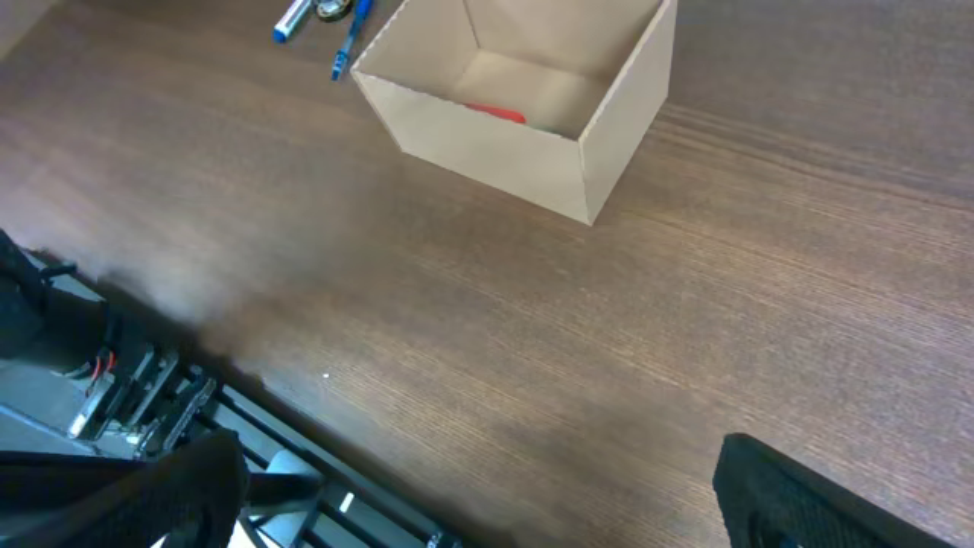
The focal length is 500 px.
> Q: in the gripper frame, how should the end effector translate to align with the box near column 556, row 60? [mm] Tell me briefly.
Roughly 63 mm right and 61 mm up.
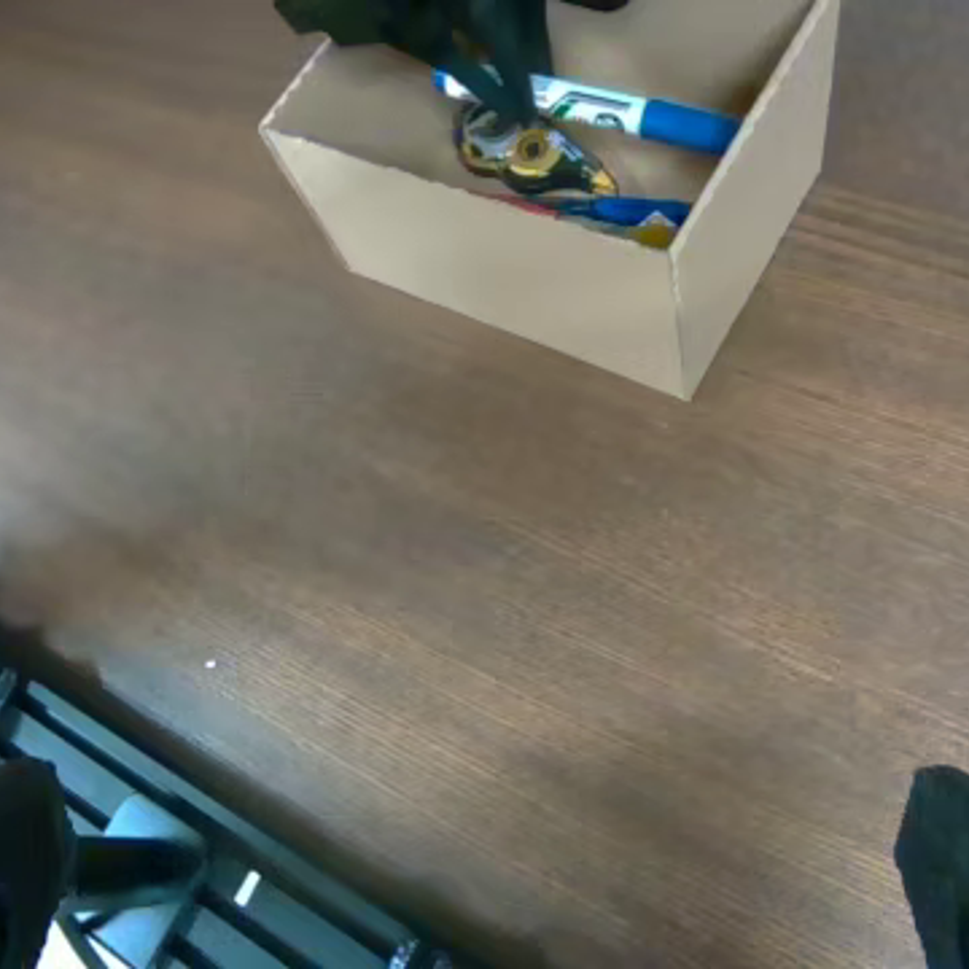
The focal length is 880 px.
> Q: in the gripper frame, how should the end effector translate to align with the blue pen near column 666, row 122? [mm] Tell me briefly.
Roughly 79 mm right and 55 mm up.
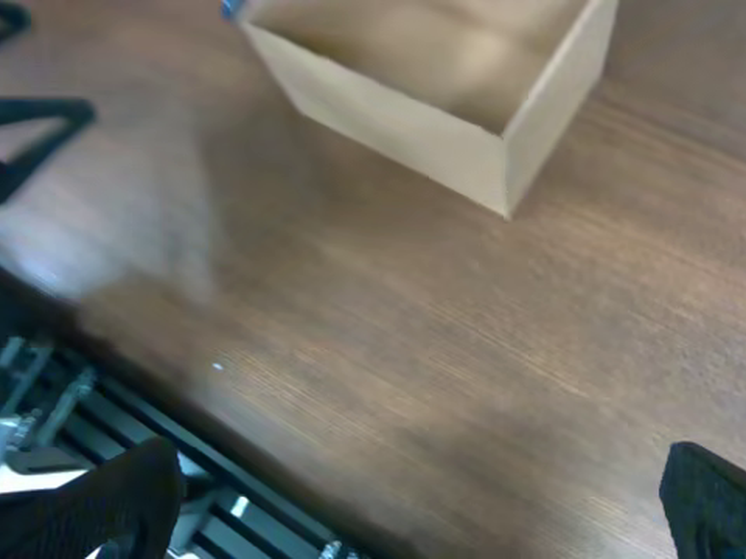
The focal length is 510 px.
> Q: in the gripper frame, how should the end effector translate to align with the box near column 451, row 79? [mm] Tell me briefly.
Roughly 19 mm right and 49 mm up.
